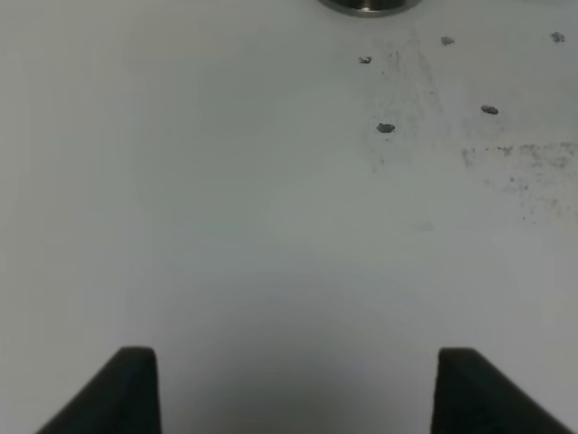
Question: Identify whichever of the spot at x=239, y=18 and the spot at x=472, y=415 lies farther from the camera.
Answer: the spot at x=239, y=18

Question: Is the spot at x=174, y=136 more in the foreground than the spot at x=259, y=329?
Answer: no

Question: Give the depth of the spot at x=287, y=124 relative to the camera.
Answer: 0.47 m

Question: depth of the spot at x=535, y=380
Answer: 0.37 m

Question: Give me the direct distance from the spot at x=472, y=415 to the spot at x=259, y=329.
Answer: 0.29 m

Question: What's the z-distance of the spot at x=300, y=178 from the camera?
Answer: 0.44 m

